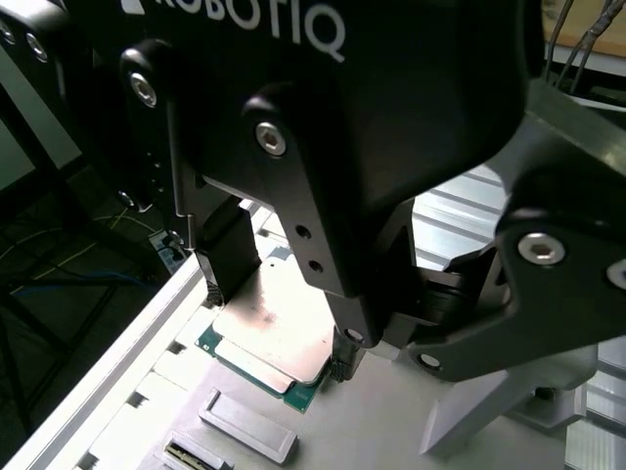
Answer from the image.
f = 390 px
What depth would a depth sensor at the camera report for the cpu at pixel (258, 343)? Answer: About 14.8 cm.
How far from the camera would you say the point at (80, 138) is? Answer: About 10.8 cm.
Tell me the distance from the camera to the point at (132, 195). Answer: About 12.0 cm.
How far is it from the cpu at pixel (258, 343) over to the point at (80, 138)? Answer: About 9.1 cm.
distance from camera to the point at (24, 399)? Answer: About 95.6 cm.
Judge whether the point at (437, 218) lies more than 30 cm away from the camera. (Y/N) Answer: Y.
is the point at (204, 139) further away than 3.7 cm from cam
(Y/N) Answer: Y.
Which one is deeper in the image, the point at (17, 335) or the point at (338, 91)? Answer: The point at (17, 335).
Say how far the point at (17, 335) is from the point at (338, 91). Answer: About 147.8 cm.
